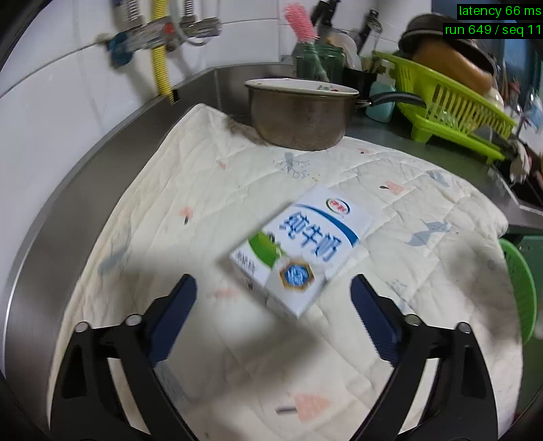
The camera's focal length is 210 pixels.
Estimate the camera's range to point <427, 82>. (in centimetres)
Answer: Maybe 25.7 centimetres.
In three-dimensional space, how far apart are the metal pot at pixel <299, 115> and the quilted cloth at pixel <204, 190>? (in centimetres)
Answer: Somewhere around 16.5 centimetres.
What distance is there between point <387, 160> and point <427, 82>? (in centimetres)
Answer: That's roughly 21.2 centimetres.
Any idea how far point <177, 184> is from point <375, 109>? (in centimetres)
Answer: ~46.5 centimetres
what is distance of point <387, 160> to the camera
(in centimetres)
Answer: Depth: 29.6 centimetres.
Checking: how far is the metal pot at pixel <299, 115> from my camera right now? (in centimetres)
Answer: Its depth is about 26.6 centimetres.
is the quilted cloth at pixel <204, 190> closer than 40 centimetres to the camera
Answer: yes
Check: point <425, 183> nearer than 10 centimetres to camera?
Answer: no
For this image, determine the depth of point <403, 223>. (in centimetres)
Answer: 21.3 centimetres, roughly.
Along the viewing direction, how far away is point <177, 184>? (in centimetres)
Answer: It's roughly 24.5 centimetres from the lens.
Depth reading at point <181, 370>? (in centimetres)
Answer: Estimated at 12.2 centimetres.
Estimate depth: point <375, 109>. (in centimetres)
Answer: Around 41.5 centimetres.
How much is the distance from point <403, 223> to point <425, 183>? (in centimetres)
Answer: That's roughly 11.5 centimetres.
